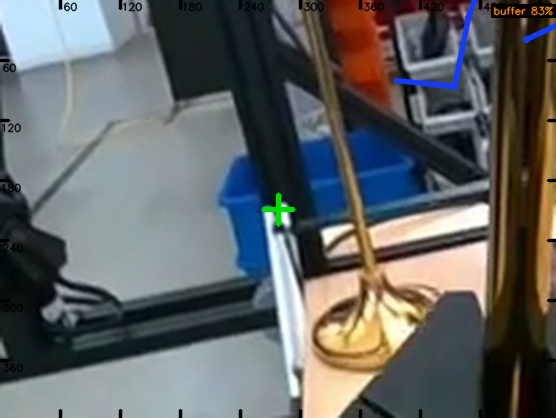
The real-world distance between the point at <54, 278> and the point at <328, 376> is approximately 0.43 m.
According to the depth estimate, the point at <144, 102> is 5.09 m from the camera.
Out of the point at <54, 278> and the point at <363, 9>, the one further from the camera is the point at <363, 9>.
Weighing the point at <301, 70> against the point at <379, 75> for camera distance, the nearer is the point at <301, 70>.
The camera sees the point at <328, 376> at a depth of 0.38 m.
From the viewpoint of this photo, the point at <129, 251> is 3.24 m away.
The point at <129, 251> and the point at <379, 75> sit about 1.17 m from each other.
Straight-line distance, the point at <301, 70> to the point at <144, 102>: 4.51 m.
